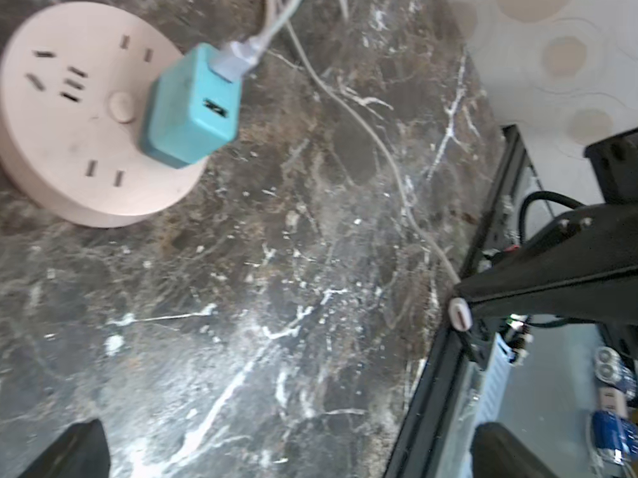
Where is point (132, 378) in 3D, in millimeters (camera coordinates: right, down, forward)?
(-95, 65, 215)

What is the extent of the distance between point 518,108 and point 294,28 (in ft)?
1.616

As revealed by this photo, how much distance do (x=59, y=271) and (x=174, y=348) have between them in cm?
7.1

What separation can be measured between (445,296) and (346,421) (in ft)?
0.619

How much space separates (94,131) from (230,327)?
132mm

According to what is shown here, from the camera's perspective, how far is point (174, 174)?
0.701 ft

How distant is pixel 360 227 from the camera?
0.371 m

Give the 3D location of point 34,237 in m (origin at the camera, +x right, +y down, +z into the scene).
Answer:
(-0.132, -0.001, 0.188)

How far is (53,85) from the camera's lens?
175mm

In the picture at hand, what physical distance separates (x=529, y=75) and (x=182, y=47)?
1.927 feet

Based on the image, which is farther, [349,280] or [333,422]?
[349,280]

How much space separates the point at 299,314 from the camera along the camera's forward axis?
0.306 meters

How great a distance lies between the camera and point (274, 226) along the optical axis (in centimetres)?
29.9

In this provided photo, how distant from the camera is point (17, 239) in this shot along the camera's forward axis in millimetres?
183

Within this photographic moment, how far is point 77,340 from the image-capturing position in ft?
0.649

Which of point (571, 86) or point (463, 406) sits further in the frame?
point (571, 86)

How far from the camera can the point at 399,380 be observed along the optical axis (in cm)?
38.2

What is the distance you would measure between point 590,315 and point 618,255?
0.025 meters

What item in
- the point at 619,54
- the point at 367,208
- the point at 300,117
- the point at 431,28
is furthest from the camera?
the point at 619,54

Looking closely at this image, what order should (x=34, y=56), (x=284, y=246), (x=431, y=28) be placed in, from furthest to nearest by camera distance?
(x=431, y=28) → (x=284, y=246) → (x=34, y=56)

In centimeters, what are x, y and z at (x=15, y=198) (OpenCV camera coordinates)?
(-14.0, -1.8, 18.4)

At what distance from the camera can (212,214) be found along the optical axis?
0.262m
